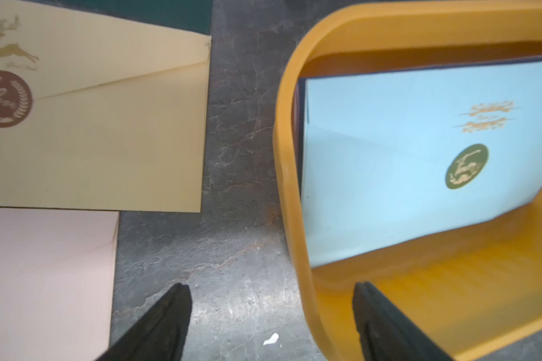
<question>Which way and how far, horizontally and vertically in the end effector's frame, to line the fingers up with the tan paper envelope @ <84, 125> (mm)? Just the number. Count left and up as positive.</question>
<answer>[+111, +51]</answer>
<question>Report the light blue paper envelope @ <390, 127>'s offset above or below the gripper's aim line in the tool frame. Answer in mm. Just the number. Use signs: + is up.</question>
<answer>+54</answer>
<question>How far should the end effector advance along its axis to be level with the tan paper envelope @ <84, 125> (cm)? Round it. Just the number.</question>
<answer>6</answer>
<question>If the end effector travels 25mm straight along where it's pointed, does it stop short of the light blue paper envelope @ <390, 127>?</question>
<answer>Yep</answer>
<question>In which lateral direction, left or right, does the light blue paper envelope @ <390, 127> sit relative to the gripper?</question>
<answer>right</answer>
